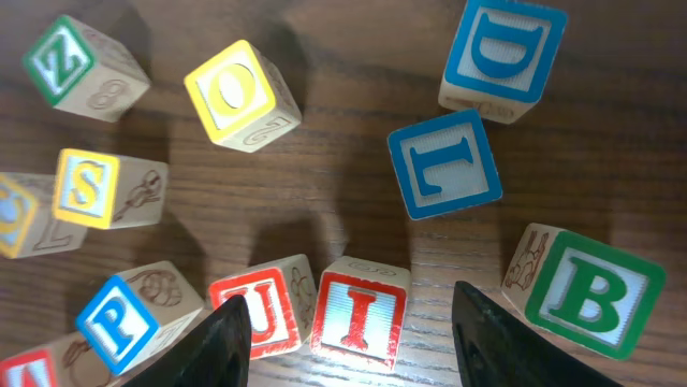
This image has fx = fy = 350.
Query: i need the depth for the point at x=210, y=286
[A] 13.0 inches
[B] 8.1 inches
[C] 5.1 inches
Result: C
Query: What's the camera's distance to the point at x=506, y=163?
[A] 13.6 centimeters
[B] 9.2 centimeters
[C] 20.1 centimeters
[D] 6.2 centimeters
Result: A
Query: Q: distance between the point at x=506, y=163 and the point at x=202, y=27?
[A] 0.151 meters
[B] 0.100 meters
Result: A
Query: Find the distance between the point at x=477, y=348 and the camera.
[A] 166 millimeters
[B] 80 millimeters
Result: B
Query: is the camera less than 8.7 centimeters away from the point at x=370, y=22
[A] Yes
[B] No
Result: B
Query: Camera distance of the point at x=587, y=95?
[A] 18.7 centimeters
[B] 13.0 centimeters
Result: B
